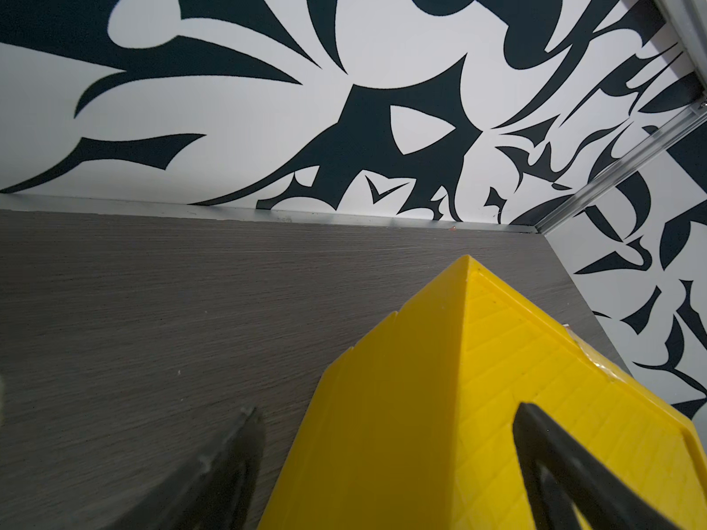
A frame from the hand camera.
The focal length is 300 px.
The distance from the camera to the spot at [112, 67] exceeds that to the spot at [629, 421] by 9.3 centimeters.
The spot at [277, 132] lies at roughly 33.3 centimeters from the camera.
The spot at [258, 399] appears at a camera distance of 29.1 centimeters.
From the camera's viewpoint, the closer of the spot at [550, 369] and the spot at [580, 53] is the spot at [550, 369].
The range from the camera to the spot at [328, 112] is 33.1 centimeters.
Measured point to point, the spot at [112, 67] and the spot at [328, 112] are 18.1 centimeters apart.
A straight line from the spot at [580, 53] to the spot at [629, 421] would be 44.2 centimeters long.
